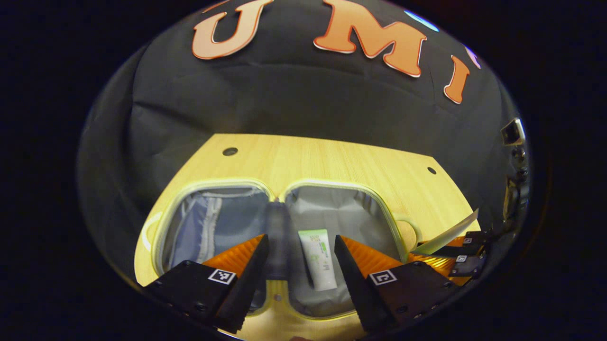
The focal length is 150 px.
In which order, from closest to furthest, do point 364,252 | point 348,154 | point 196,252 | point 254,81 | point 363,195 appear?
point 364,252 < point 196,252 < point 363,195 < point 254,81 < point 348,154

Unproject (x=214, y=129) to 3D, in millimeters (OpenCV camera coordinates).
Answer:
(-380, -207, 538)

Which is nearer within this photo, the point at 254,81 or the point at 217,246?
the point at 217,246

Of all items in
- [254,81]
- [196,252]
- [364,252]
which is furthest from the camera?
[254,81]

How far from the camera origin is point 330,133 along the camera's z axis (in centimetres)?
56.4

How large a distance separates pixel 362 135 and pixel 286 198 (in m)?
0.44

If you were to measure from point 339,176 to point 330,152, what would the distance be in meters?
0.14

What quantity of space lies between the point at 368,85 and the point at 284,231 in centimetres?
52.4

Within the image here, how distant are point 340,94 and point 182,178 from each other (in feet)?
1.93

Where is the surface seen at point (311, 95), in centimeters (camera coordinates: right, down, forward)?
(2.7, -28.9, 43.8)

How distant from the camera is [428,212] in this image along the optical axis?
333 mm

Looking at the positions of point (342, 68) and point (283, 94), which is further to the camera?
point (283, 94)

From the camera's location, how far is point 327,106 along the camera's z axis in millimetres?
469

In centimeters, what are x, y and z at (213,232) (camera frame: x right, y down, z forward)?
(-16.1, 12.3, 21.6)

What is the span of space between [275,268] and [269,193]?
0.505 feet

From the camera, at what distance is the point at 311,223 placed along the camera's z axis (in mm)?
299

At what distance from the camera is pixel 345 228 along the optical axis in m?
0.29

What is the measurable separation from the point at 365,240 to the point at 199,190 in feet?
1.21

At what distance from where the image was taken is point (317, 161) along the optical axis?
0.49 metres

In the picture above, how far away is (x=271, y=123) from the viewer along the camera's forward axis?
0.53 metres

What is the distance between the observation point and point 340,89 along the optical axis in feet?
1.35

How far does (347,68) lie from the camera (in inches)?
13.60

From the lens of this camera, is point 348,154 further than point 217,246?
Yes
